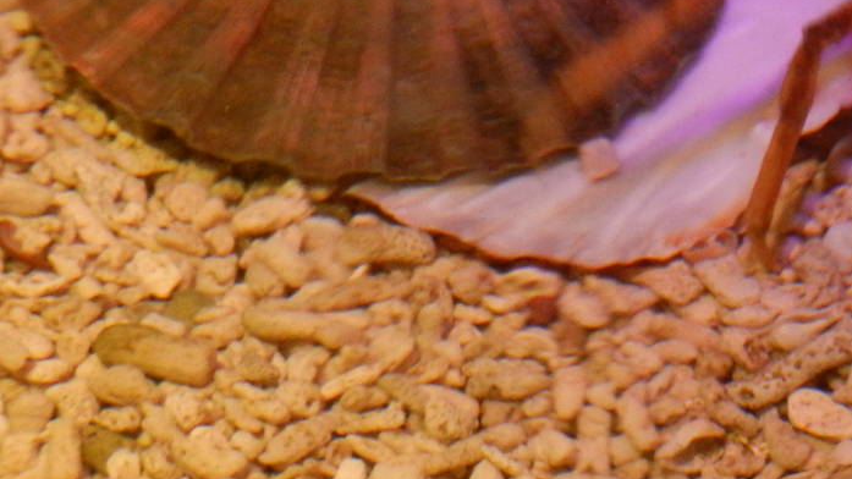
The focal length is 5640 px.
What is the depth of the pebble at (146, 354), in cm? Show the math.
Opposite edges: (96, 338), (214, 367)
True size ≈ 2.2 cm
Size in pixels = √((214 − 96)² + (367 − 338)²) = 122 px
Depth = focal length × true size / size in pixels = 5640 × 2.2 / 122 = 101.7 cm
